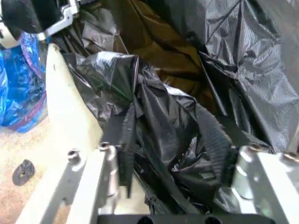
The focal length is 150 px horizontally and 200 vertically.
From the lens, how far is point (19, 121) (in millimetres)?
559

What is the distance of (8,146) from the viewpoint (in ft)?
1.832

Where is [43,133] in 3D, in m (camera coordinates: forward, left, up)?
(0.590, 0.405, -0.059)

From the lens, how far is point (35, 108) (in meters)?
0.591

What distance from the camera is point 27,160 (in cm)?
53.8

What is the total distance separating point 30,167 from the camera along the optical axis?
52.7cm

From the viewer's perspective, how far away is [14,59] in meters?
0.559

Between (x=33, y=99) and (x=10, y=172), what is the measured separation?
21.2 centimetres

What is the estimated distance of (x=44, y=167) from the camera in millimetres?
529

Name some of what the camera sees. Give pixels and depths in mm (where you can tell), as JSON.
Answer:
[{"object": "trash bin wall", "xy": [70, 112]}, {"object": "small black scrap", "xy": [22, 172], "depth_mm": 519}]

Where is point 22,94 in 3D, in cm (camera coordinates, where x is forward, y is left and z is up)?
(57.7, 47.9, 5.5)

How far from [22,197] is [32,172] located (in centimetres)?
6.3

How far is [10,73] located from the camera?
54.3 centimetres
